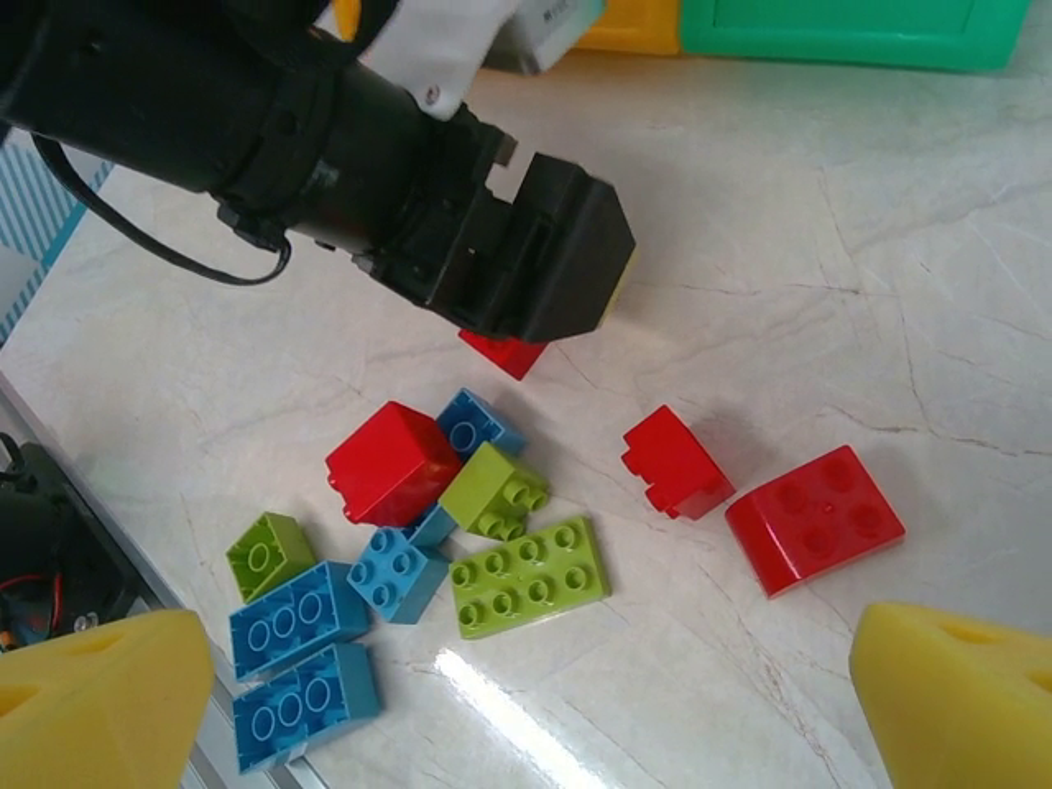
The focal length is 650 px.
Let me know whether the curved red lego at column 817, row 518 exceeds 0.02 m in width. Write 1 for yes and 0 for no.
1
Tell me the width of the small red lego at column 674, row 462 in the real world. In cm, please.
The small red lego at column 674, row 462 has a width of 2.4 cm.
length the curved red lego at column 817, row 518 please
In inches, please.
Along its longest axis, the curved red lego at column 817, row 518 measures 1.8 in.
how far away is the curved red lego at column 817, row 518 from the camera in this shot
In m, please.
In camera coordinates, the curved red lego at column 817, row 518 has a depth of 0.203 m.
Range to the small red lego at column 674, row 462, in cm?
The small red lego at column 674, row 462 has a depth from the camera of 21.8 cm.
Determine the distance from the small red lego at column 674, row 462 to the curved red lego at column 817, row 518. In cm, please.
The direct distance between the small red lego at column 674, row 462 and the curved red lego at column 817, row 518 works out to 4.7 cm.
